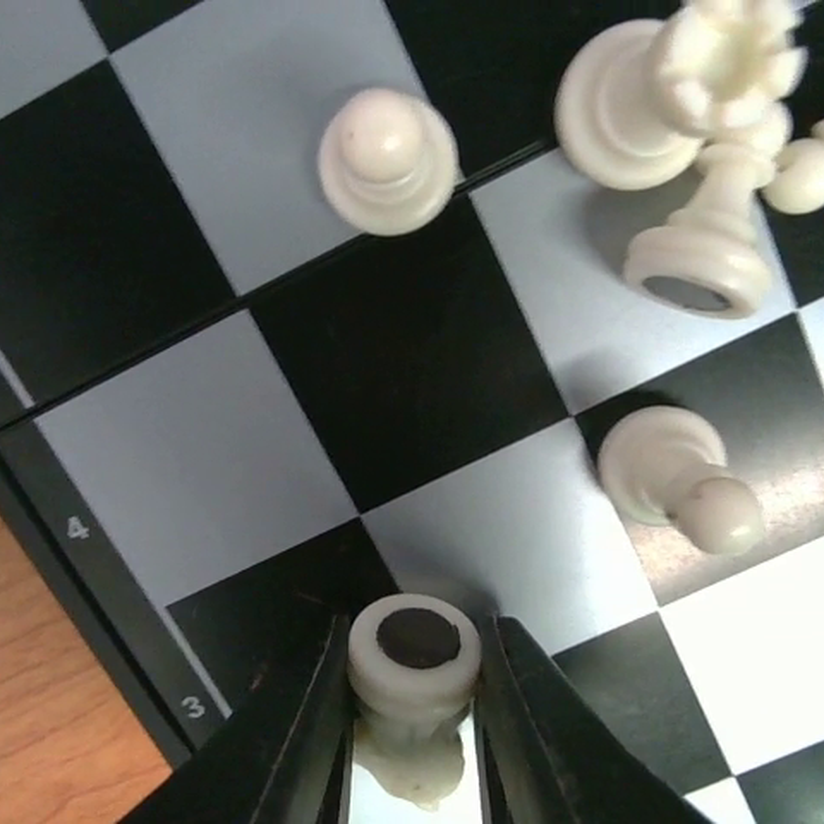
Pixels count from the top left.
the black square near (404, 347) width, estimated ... 3.1 centimeters
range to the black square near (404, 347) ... 8.7 centimeters
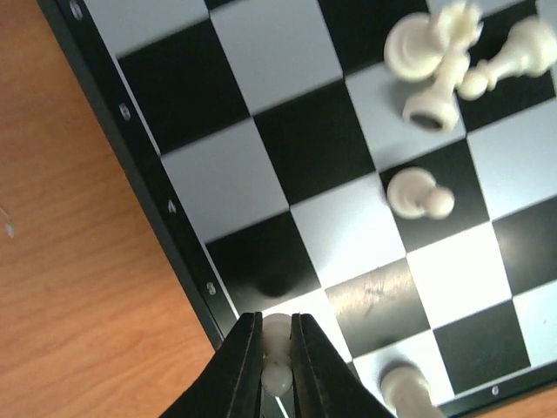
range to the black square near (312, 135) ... 11.0 centimeters
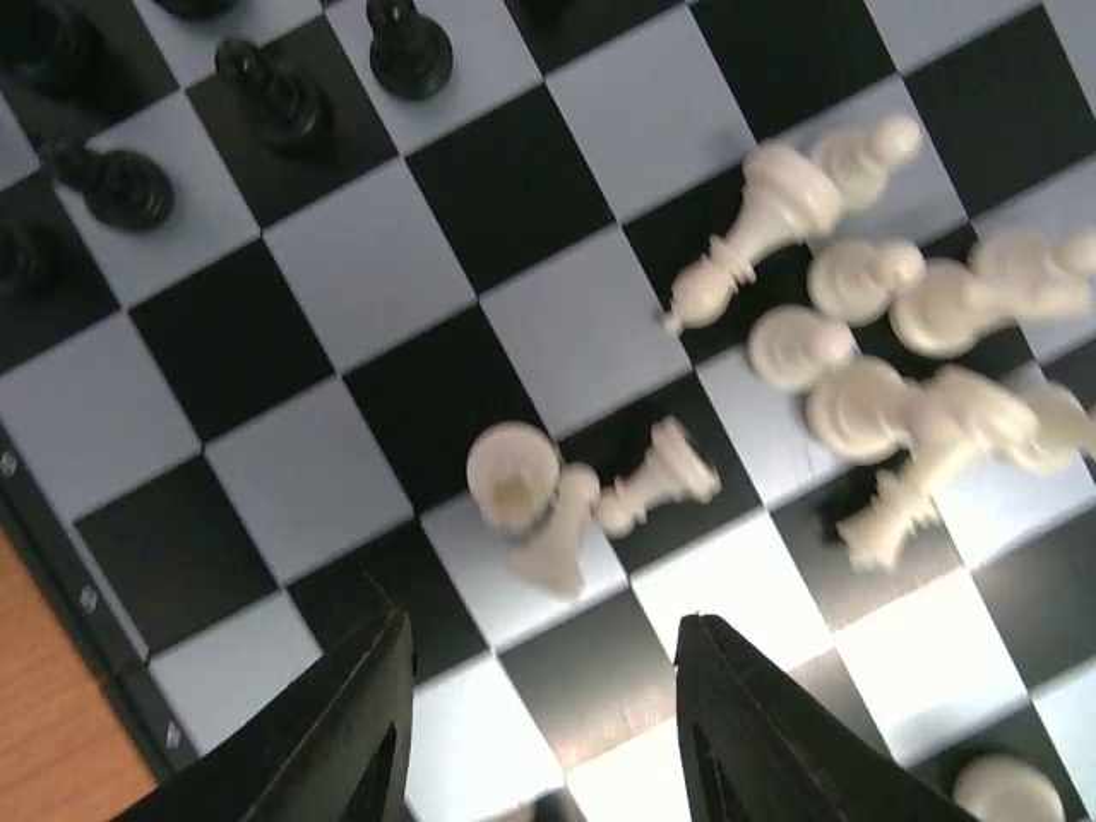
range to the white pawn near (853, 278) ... 12.3 centimeters
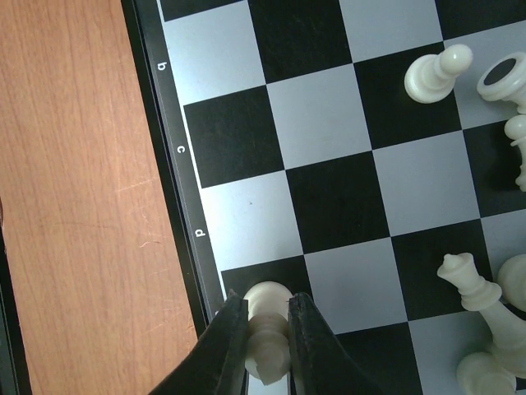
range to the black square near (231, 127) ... 11.8 centimeters
